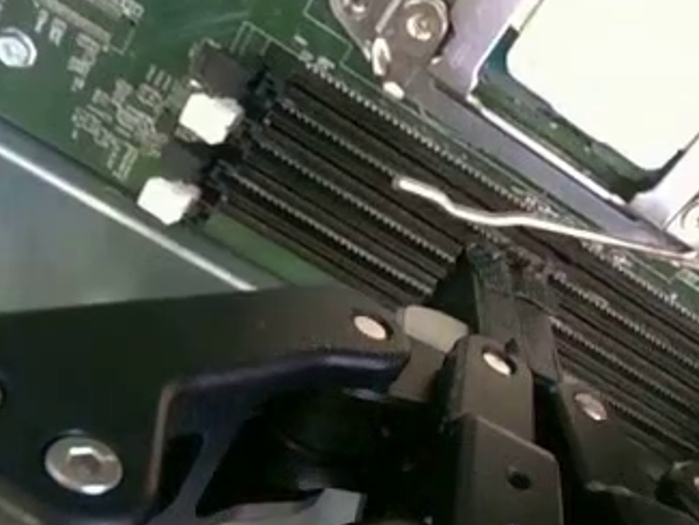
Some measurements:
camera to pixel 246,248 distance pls 19.4 cm
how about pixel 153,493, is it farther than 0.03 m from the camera yes
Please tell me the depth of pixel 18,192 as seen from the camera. 18.0 cm
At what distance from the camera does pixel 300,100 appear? 17.3 cm
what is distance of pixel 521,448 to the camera 9.5 cm
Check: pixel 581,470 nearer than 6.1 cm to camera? no
